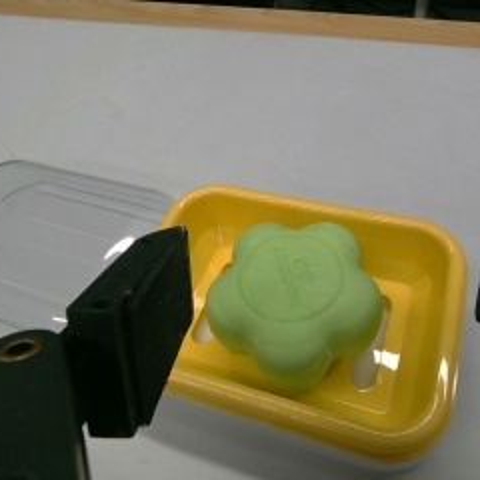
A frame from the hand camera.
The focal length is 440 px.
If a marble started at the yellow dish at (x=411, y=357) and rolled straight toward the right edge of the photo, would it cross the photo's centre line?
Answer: no
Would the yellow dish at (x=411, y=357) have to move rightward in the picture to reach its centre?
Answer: no
